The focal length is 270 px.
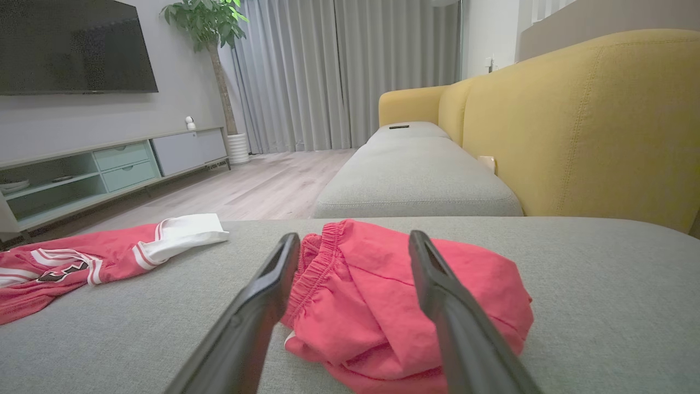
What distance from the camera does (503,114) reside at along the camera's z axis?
890mm

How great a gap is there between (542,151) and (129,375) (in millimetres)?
817

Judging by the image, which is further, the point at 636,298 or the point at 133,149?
the point at 133,149

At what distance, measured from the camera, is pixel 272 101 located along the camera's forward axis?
3932mm

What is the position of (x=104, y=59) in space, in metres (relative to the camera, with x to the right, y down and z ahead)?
(-1.980, -1.283, 2.062)

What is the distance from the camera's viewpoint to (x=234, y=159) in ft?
11.31

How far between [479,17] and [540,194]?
98.70 inches

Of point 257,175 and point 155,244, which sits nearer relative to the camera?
point 155,244

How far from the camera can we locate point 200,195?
2263 millimetres

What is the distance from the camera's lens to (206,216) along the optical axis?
1.626 ft

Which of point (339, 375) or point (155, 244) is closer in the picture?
point (339, 375)

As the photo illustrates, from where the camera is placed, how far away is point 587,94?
50.2 cm

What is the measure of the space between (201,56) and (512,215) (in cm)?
390.1

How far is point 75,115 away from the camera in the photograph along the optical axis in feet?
6.40

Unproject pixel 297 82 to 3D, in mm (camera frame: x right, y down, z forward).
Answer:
(-739, -1922, 3765)

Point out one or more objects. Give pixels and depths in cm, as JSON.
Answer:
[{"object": "shorts", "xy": [372, 295], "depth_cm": 20.2}, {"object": "TV cabinet", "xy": [109, 169], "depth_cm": 187.8}]

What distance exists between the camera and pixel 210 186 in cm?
253.5

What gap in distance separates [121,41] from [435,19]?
128.34 inches
